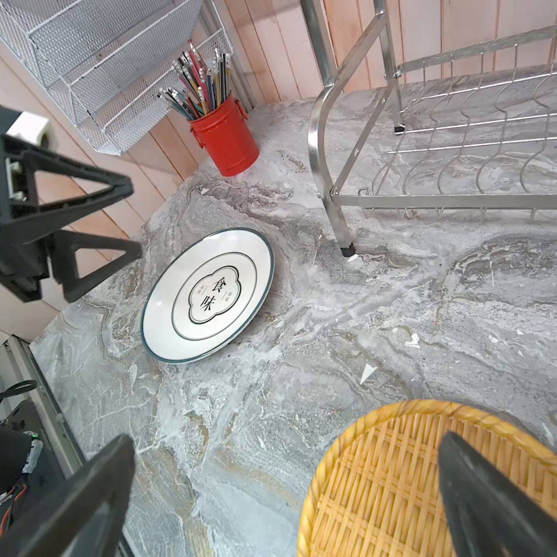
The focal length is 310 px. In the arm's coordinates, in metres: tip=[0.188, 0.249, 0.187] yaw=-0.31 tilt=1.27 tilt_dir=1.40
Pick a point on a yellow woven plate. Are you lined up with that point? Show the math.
Yellow woven plate: pixel (372, 505)
Going straight down, the gripper lands at: (385, 527)
Offset right in the picture ~ -0.006 m
Offset up in the picture ~ 0.011 m
Picture right, in the arm's axes = (cos(yaw), sin(yaw)) = (cos(-0.31), sin(-0.31)) = (0.952, -0.305)
Picture up, in the arm's axes = (-sin(yaw), cos(yaw)) = (0.305, 0.952)
Move = offset right * picture right + offset up * picture up = -0.006 * (0.952, -0.305) + 0.011 * (0.305, 0.952) = (-0.002, 0.012) m
Target = tip + move = (0.188, 0.249) + (-0.002, 0.012) = (0.186, 0.261) m
Distance to move = sqrt((-0.002)**2 + 0.012**2) = 0.012 m
Lined up (within 0.02 m)? 0.012 < 0.02, so yes
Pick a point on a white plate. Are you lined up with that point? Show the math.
White plate: pixel (209, 293)
Going straight down, the gripper lands at: (385, 527)
Offset right in the picture ~ -0.185 m
Offset up in the picture ~ 0.255 m
Picture right, in the arm's axes = (cos(yaw), sin(yaw)) = (cos(-0.31), sin(-0.31)) = (0.952, -0.305)
Picture up, in the arm's axes = (-sin(yaw), cos(yaw)) = (0.305, 0.952)
Move = offset right * picture right + offset up * picture up = -0.185 * (0.952, -0.305) + 0.255 * (0.305, 0.952) = (-0.098, 0.299) m
Target = tip + move = (0.188, 0.249) + (-0.098, 0.299) = (0.090, 0.548) m
Distance to move = sqrt((-0.098)**2 + 0.299**2) = 0.315 m
Lined up (within 0.02 m)? 0.315 >= 0.02, so no
